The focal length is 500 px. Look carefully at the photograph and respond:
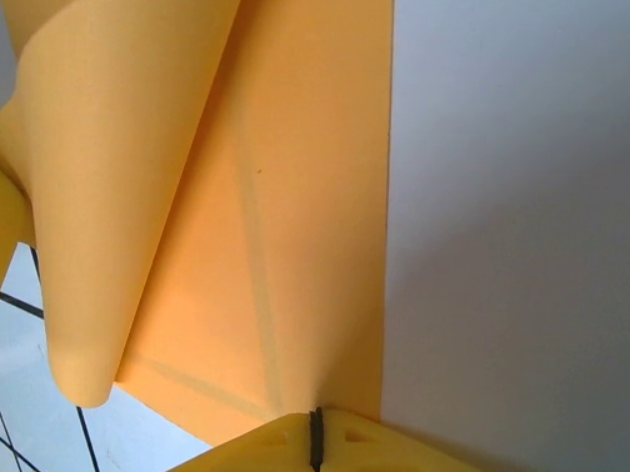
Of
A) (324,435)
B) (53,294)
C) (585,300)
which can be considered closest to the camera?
(585,300)

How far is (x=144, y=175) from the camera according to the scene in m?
0.081

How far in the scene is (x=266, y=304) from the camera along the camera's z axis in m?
0.093

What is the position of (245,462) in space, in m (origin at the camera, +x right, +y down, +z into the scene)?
(-0.010, 0.033, 0.070)

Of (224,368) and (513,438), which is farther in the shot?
(224,368)

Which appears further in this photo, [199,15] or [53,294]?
[53,294]

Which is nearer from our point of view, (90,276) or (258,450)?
(258,450)

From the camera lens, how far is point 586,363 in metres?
0.060

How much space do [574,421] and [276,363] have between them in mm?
53

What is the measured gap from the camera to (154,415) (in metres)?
0.136

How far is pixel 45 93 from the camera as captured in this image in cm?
7.2

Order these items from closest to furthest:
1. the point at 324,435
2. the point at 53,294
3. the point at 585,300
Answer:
the point at 585,300
the point at 324,435
the point at 53,294

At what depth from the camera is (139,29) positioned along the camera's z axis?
0.064 meters

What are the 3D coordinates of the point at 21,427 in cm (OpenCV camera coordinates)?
(-13.9, 9.1, 22.5)

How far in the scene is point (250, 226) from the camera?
89mm

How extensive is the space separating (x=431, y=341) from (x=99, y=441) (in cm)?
14.4

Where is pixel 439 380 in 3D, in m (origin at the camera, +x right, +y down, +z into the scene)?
(0.019, 0.022, 0.074)

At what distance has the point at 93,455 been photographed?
0.178 metres

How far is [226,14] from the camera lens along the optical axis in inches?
2.71

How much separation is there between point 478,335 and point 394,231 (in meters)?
0.018

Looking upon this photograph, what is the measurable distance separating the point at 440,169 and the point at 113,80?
0.046 m

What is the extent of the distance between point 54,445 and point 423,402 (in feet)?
0.620
